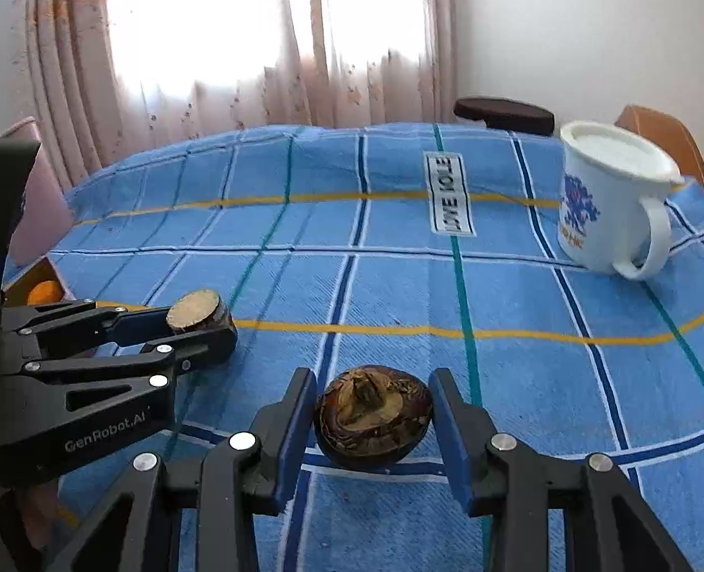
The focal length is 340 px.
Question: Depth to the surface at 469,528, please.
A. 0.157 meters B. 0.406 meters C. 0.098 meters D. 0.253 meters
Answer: C

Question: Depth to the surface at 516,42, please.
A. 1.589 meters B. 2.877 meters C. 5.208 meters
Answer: A

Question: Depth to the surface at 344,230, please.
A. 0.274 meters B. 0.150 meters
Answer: A

